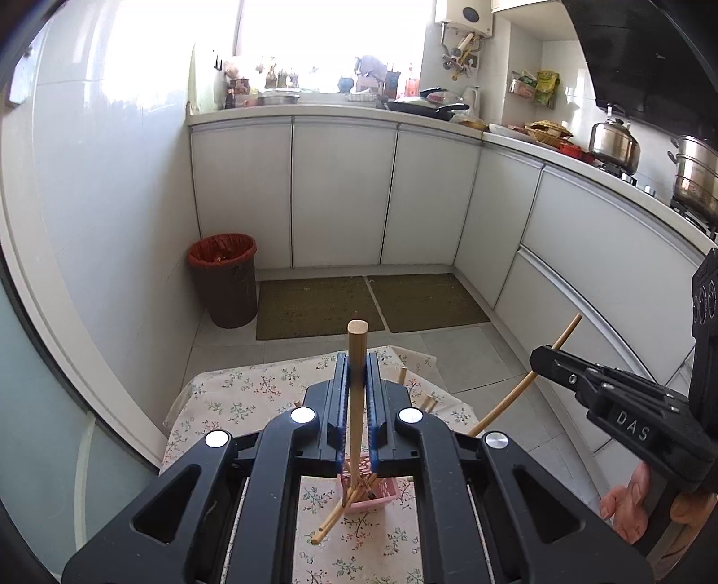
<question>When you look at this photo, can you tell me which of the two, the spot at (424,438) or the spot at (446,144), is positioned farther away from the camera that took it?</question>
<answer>spot at (446,144)</answer>
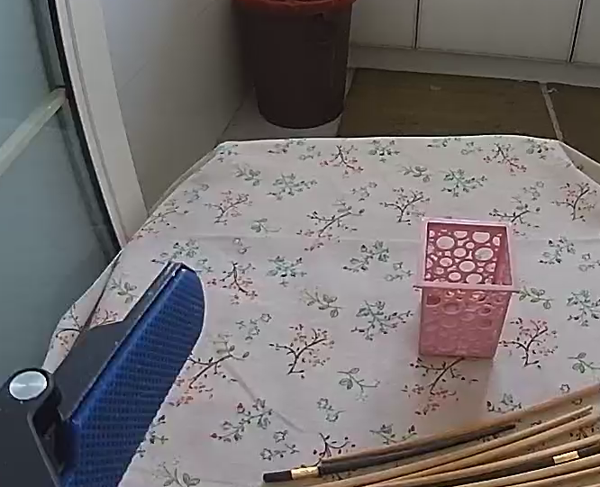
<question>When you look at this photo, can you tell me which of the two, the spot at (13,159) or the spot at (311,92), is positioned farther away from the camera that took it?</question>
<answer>spot at (311,92)</answer>
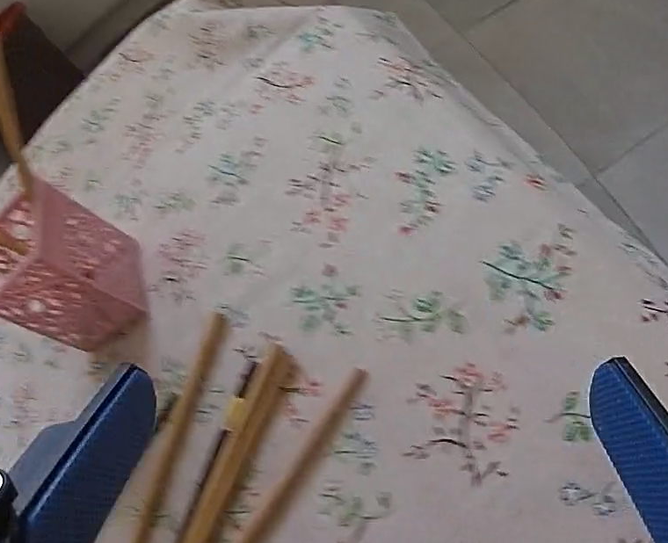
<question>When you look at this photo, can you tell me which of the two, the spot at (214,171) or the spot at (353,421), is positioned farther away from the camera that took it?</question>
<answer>spot at (214,171)</answer>
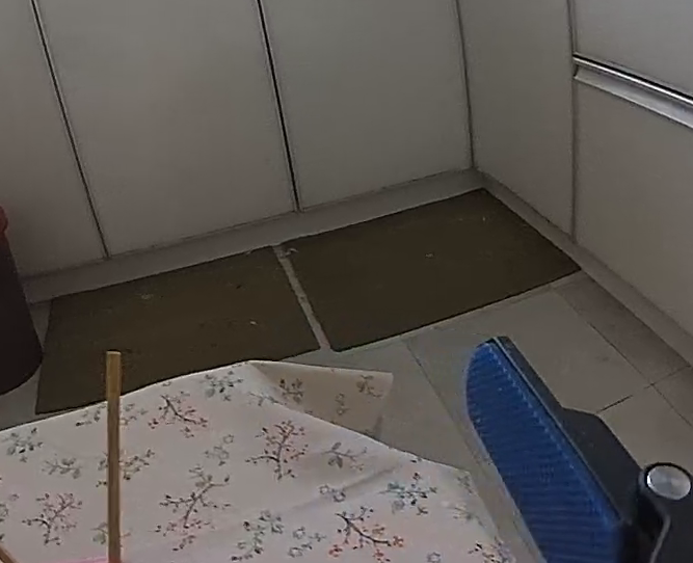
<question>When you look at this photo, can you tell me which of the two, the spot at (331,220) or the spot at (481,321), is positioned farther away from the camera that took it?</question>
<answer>spot at (331,220)</answer>
